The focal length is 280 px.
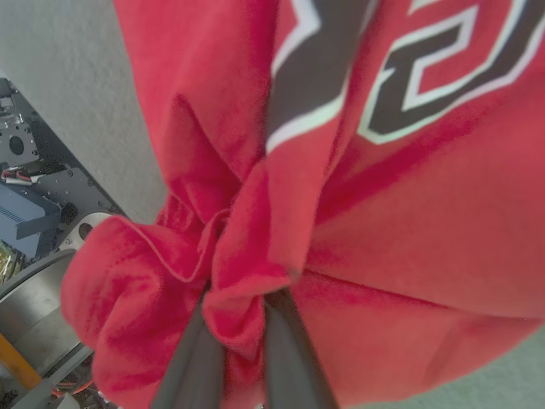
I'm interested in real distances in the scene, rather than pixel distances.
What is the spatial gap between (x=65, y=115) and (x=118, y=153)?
0.118 ft

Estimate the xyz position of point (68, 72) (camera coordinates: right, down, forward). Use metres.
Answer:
(-0.091, -0.059, 0.112)

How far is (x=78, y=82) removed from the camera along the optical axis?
0.11 meters

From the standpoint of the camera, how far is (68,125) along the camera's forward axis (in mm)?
126

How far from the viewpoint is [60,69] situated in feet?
0.37

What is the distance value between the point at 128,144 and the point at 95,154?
0.080 ft

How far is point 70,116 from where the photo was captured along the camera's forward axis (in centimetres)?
12.4

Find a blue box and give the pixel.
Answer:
(12,209)

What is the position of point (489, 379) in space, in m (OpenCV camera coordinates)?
(0.081, 0.066, 0.111)

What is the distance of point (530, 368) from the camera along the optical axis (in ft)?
0.34

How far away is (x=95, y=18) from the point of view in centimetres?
9.7

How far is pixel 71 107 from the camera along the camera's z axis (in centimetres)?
12.1

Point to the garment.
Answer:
(443,226)

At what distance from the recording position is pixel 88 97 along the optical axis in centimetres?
11.5

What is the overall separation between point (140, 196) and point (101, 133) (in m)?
0.03

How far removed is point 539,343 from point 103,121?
0.19 metres
